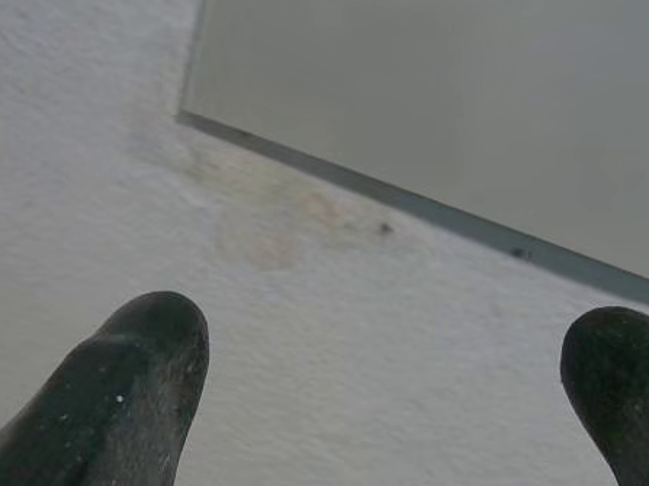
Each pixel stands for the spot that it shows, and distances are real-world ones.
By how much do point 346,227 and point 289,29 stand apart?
7.6cm

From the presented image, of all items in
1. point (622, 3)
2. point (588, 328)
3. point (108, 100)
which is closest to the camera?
point (588, 328)

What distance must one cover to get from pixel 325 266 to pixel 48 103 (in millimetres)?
128

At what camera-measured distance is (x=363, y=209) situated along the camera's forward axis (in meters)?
0.23

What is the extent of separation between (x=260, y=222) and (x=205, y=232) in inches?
0.98

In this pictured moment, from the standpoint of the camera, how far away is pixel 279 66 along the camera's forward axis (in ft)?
0.71

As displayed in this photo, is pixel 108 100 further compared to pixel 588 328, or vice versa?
pixel 108 100

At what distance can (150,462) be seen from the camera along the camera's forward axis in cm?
7.5

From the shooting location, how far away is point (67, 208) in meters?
0.26

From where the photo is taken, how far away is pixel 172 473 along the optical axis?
86 mm

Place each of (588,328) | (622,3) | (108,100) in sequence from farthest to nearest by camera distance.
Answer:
1. (108,100)
2. (622,3)
3. (588,328)

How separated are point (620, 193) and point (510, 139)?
4.5 cm

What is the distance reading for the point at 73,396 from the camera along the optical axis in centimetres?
6.6

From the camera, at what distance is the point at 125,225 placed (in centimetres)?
25.5

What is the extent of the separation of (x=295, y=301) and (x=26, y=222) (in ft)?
0.41

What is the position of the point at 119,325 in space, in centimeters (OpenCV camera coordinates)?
(-2.9, 1.2, 8.4)

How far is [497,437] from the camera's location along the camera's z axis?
0.26 meters

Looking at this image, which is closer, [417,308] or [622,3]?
[622,3]

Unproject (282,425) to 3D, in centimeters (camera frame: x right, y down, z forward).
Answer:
(-2.0, 8.9, 28.4)

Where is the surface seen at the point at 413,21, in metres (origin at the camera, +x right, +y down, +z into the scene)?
(0.030, -0.075, 0.202)

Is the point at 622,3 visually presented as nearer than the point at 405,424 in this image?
Yes

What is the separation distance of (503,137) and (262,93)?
0.09 metres

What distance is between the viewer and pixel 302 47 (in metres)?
0.21
